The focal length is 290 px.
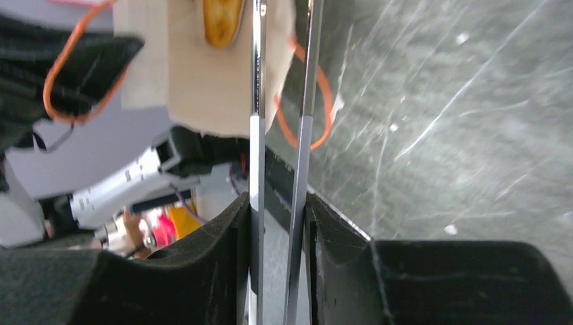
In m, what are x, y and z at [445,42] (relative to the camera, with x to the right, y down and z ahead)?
(0.123, -0.095, 0.232)

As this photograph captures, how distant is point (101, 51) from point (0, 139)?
139mm

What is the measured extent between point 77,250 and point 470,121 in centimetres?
25.9

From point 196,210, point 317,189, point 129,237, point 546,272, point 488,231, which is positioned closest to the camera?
point 546,272

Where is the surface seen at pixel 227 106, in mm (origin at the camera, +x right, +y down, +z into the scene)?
(-79, -67, 359)

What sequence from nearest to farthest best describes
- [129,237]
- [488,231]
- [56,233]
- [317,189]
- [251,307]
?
[251,307]
[488,231]
[317,189]
[56,233]
[129,237]

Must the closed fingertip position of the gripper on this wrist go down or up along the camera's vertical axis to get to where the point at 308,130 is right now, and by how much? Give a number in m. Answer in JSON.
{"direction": "up", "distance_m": 0.031}

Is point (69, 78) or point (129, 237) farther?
point (129, 237)

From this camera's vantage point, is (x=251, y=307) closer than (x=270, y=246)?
Yes

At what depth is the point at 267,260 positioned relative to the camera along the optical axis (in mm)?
599

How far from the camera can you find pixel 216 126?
349mm

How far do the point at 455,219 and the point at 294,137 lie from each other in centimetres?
24.4

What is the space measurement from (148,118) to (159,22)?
54.4 centimetres

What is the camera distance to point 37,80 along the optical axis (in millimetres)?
254

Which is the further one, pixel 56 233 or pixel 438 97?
pixel 56 233

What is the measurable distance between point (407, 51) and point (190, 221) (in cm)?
93.5

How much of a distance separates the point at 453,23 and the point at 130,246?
5.324 feet

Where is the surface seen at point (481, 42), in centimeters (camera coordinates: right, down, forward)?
(13.8, -8.7, 21.2)

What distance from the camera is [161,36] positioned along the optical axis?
0.295 metres

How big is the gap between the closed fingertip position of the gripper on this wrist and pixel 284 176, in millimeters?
329

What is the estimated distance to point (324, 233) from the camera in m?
0.089

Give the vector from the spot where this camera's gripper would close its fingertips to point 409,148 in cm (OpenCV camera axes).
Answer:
(11.8, -3.1, 13.0)

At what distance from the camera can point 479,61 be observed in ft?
0.706

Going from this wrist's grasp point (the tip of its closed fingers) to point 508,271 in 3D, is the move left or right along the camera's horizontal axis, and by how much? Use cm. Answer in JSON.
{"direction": "right", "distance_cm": 2.9}

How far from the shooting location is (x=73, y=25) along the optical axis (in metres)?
0.587

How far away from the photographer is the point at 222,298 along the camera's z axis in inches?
2.89

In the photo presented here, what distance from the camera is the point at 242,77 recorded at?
37.7cm
